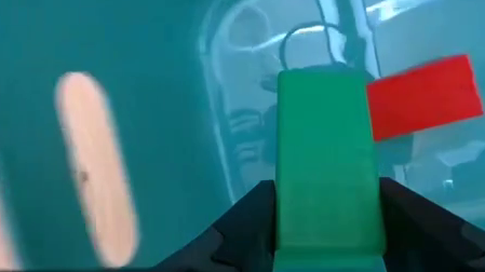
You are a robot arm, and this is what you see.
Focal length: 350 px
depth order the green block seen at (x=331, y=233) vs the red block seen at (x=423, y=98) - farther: the red block
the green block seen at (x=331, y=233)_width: 2.7 centimeters
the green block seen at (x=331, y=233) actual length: 5.7 centimeters
